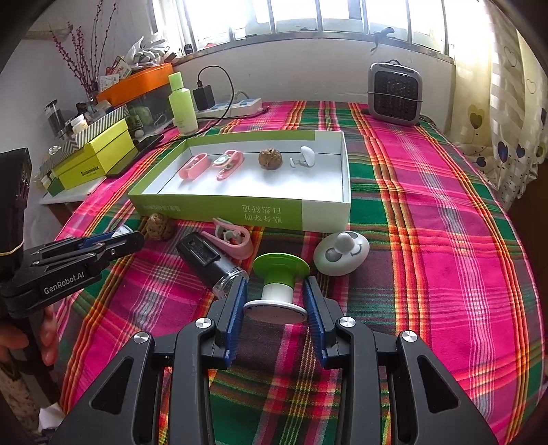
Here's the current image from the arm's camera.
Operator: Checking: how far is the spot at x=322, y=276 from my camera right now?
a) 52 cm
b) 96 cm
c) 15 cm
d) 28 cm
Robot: c)
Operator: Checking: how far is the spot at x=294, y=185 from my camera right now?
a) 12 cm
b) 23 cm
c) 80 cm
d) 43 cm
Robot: b)
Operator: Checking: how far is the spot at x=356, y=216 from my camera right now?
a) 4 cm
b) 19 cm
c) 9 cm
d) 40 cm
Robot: b)
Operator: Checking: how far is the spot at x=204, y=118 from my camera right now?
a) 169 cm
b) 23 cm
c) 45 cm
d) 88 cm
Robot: c)
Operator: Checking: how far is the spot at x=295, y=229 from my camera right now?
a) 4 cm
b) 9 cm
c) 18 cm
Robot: c)
